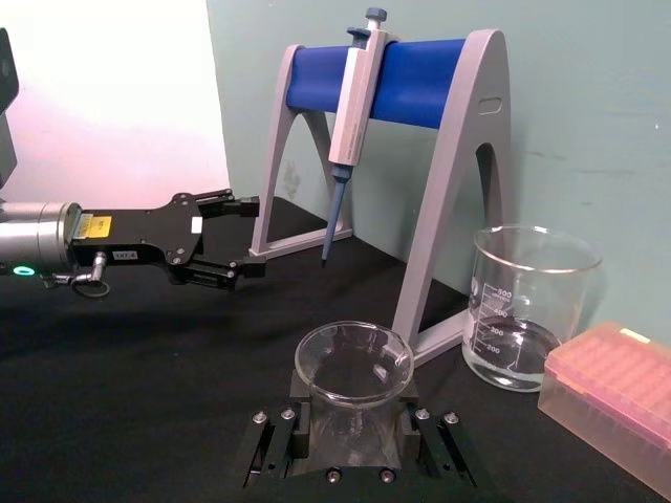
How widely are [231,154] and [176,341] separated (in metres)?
0.720

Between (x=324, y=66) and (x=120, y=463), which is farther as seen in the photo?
(x=324, y=66)

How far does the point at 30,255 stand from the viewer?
0.306m

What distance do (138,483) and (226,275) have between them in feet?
0.500

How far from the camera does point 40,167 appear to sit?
0.889 metres

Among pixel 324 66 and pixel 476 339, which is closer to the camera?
pixel 476 339

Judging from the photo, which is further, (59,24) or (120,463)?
(59,24)

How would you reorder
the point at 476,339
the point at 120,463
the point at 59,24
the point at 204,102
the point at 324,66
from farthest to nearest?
1. the point at 204,102
2. the point at 59,24
3. the point at 324,66
4. the point at 476,339
5. the point at 120,463

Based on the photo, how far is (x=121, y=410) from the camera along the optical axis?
329 mm

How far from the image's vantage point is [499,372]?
342 mm

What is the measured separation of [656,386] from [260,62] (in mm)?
773

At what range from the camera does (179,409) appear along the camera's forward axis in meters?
0.329

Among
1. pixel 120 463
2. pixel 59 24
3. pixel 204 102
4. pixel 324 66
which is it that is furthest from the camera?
pixel 204 102

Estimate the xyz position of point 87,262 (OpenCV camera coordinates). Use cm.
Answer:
(-19.7, 0.9, 32.9)

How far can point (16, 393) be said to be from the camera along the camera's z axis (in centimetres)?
34.8

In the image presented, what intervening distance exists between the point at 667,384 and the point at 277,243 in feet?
1.500

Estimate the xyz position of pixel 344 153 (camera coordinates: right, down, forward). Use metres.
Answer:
(0.011, -0.092, 0.386)

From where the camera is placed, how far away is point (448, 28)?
1.387 feet

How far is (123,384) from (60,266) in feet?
0.375

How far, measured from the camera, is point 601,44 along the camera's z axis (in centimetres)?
31.3

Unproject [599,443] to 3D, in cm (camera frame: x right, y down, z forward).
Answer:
(18.9, 13.6, 29.0)

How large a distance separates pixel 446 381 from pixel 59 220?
33.8 centimetres

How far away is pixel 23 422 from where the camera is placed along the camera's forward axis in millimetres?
319
